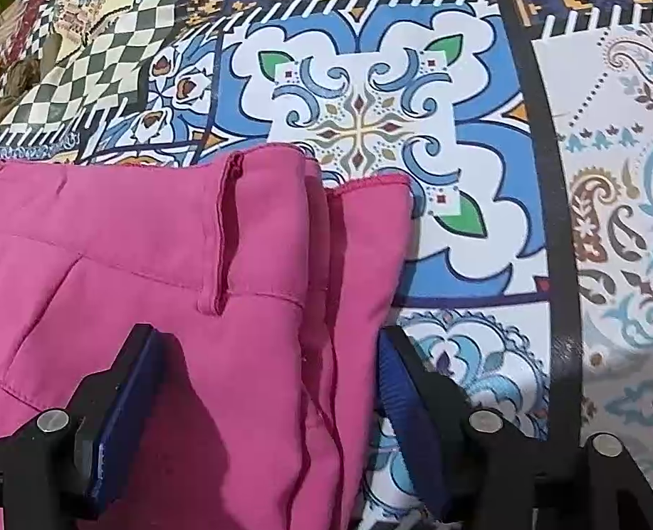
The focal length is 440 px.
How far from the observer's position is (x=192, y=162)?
0.568 ft

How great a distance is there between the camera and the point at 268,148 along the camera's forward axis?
12.9 centimetres

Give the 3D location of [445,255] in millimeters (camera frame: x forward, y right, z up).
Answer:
(135, 37, 3)

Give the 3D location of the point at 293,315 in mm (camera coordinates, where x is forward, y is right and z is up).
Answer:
(112, -8, -13)

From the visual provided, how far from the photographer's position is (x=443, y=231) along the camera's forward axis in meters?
0.139

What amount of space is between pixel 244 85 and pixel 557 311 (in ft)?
0.506

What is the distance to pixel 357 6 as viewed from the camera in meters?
0.174

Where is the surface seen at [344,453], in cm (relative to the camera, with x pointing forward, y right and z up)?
(10.6, 0.6, -4.8)

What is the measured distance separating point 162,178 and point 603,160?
148 mm

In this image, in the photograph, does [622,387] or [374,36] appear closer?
[622,387]

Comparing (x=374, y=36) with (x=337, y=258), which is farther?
(x=374, y=36)

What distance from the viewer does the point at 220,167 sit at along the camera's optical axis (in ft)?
0.423

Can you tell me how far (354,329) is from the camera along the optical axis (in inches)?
4.77

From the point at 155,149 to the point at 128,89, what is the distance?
5.0 cm

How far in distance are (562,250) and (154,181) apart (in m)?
0.134

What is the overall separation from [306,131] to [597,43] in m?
0.123

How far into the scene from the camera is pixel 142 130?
0.624 feet

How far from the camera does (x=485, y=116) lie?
0.477 ft

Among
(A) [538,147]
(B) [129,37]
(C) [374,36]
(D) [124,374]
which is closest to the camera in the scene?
(D) [124,374]

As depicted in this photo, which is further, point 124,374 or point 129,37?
point 129,37

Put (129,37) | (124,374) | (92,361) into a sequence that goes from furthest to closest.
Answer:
(129,37), (92,361), (124,374)

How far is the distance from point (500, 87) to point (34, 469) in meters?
0.176

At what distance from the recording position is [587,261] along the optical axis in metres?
0.114
